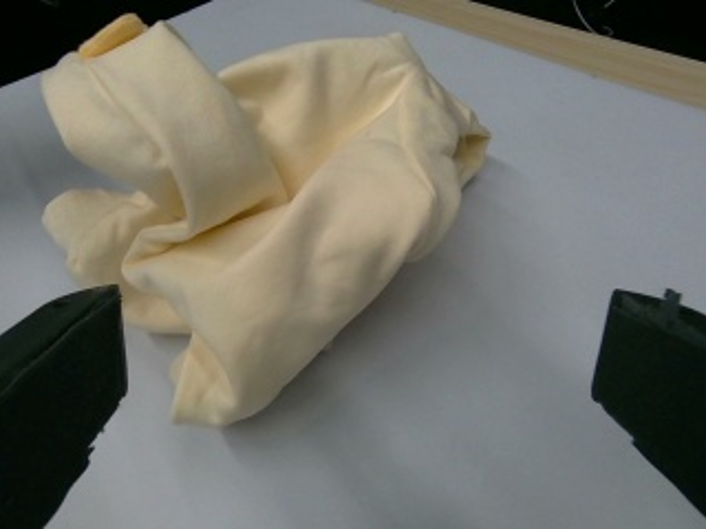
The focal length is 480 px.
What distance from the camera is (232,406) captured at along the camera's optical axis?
167mm

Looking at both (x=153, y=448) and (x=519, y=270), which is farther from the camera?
(x=519, y=270)

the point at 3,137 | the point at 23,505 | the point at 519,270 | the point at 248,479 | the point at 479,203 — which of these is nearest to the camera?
the point at 23,505

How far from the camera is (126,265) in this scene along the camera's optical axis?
0.619 ft

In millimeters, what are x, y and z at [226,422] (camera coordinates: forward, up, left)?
(172, -58, 46)

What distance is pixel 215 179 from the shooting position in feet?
0.526

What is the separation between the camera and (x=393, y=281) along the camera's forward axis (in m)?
0.241

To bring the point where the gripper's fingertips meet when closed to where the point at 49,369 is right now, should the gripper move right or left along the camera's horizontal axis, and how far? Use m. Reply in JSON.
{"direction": "left", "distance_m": 0.040}

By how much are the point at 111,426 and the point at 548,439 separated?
17.8 centimetres

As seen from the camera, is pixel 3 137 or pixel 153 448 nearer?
pixel 153 448

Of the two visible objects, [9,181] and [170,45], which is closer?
[170,45]

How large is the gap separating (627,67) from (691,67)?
0.041 m

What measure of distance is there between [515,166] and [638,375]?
0.746 feet

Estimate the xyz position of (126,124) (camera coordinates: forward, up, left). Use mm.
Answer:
(151, 46, 74)

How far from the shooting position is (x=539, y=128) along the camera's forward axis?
0.312 metres

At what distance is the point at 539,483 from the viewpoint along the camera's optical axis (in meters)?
0.175

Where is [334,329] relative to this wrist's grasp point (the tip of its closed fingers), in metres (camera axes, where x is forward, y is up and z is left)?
(0.063, -0.017, 0.006)

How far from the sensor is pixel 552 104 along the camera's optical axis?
1.073ft

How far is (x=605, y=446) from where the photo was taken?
18.2cm

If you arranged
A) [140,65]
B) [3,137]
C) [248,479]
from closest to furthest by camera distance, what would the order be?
[140,65], [248,479], [3,137]

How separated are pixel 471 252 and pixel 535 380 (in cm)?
7.3

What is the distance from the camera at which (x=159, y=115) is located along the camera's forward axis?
0.497 feet

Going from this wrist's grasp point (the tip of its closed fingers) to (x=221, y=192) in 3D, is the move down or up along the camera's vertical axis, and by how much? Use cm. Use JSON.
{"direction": "up", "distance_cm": 3.2}

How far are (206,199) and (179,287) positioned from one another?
0.034 meters

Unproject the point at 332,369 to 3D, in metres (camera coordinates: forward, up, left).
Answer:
(0.212, -0.046, 0.010)

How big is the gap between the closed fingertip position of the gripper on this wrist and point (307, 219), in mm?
61

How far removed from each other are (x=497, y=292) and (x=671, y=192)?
4.52 inches
